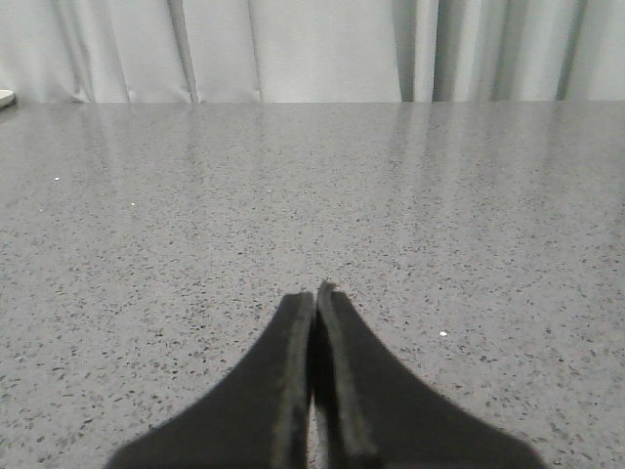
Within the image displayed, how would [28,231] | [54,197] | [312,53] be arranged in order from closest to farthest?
[28,231] → [54,197] → [312,53]

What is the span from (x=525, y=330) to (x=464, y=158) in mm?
250

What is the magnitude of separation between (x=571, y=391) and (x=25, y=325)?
0.823 ft

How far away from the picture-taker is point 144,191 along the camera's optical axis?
0.388 metres

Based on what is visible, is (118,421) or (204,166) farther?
(204,166)

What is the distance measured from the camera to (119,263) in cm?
28.9

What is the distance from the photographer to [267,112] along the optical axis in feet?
2.027

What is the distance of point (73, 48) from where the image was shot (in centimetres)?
64.3

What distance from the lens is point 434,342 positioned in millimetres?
224

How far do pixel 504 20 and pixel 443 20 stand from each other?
8.3cm

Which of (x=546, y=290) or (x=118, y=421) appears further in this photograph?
(x=546, y=290)

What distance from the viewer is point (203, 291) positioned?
0.262 metres

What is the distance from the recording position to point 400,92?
669 mm

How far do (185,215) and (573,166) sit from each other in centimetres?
33.9

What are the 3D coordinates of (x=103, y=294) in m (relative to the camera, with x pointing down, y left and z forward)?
(0.044, 0.114, 0.261)

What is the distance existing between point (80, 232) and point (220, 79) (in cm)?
37.6

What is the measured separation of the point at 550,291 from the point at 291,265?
143 millimetres

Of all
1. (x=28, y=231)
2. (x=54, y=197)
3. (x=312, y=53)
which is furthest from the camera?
(x=312, y=53)

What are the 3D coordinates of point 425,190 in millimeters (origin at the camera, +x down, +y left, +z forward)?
(-18, -90, 387)

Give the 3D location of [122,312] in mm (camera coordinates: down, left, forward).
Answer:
(51, 98, 246)

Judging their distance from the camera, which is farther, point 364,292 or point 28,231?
point 28,231

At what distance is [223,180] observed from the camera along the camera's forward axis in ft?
1.347

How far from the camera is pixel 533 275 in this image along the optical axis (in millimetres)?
275
